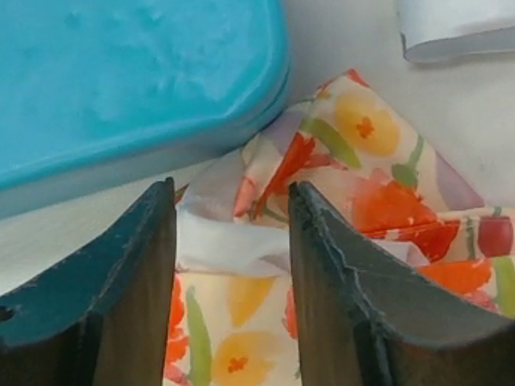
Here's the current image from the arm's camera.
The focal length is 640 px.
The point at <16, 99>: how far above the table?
0.07 m
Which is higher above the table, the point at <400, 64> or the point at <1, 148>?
the point at <1, 148>
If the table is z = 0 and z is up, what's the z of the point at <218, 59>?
0.07 m
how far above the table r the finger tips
0.09 m
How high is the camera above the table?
0.24 m
